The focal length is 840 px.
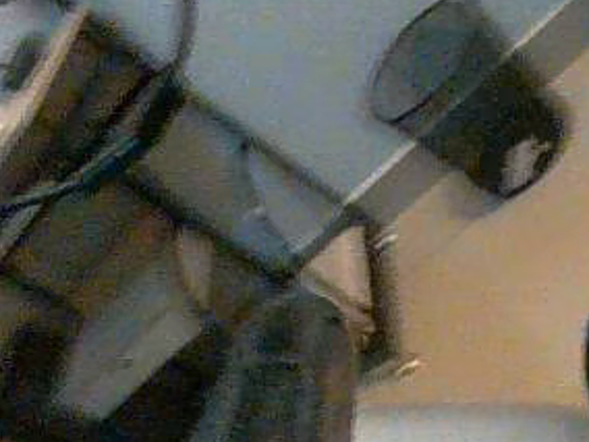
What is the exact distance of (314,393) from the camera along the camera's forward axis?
77 millimetres

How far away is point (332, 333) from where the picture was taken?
0.299 feet

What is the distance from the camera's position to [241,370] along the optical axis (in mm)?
80

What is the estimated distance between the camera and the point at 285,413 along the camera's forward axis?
0.073 meters
